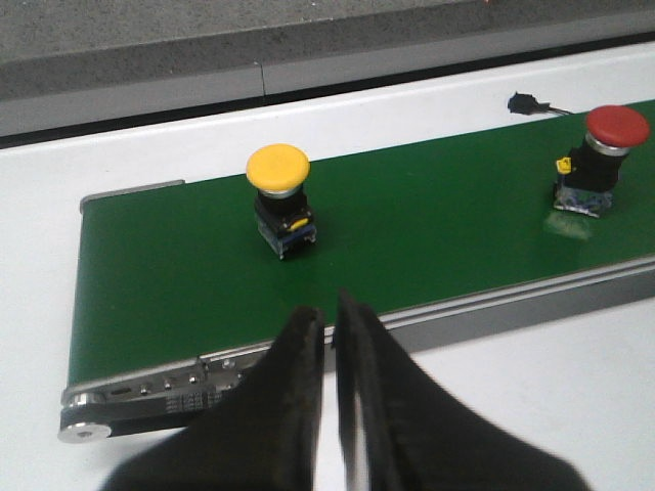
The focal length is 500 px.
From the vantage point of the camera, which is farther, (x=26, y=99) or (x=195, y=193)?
(x=26, y=99)

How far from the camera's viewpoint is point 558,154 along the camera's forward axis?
0.41 m

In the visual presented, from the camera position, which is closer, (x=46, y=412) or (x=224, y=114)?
(x=46, y=412)

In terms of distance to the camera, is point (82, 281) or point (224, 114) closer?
point (82, 281)

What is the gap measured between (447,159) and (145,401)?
28.2 centimetres

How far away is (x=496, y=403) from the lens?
352 mm

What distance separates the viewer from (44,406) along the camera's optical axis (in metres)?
0.35

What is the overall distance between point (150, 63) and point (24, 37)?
0.12m

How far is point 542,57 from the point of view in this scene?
2.045ft

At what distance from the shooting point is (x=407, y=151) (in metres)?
0.42

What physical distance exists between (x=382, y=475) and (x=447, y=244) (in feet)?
0.98

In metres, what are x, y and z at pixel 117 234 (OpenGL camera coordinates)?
(-0.153, -0.009, -0.365)

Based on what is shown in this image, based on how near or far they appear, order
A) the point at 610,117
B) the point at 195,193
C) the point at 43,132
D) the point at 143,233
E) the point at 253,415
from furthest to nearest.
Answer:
1. the point at 43,132
2. the point at 195,193
3. the point at 143,233
4. the point at 610,117
5. the point at 253,415

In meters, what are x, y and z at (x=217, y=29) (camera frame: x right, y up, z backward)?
(-0.107, 0.187, -0.488)

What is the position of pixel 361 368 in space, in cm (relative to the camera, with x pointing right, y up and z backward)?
(0.6, -2.6, -9.0)

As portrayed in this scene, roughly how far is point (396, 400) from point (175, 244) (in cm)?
30.8

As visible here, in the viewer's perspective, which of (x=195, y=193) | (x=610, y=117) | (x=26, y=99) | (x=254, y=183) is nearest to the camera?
(x=254, y=183)

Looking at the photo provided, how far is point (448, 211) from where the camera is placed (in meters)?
0.38

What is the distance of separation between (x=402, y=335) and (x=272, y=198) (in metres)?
0.13

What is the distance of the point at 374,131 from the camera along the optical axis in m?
0.54

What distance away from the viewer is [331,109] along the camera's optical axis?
1.839 ft

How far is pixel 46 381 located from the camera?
367mm

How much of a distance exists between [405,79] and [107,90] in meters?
0.33
